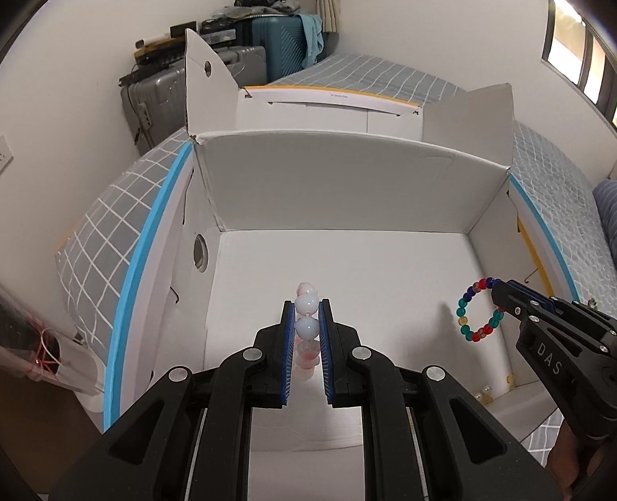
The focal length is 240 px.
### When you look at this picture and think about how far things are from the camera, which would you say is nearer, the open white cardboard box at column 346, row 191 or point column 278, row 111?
the open white cardboard box at column 346, row 191

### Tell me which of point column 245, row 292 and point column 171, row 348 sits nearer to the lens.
point column 171, row 348

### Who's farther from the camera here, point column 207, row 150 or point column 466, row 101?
point column 466, row 101

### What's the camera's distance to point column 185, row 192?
roughly 15.3 cm

